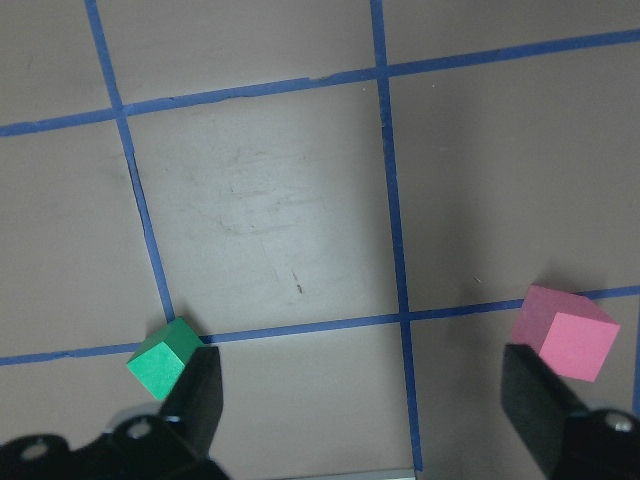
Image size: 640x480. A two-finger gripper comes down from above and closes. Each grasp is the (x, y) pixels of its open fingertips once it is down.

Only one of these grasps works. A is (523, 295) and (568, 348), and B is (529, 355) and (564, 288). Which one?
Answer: B

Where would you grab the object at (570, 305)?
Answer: [[537, 358], [599, 292]]

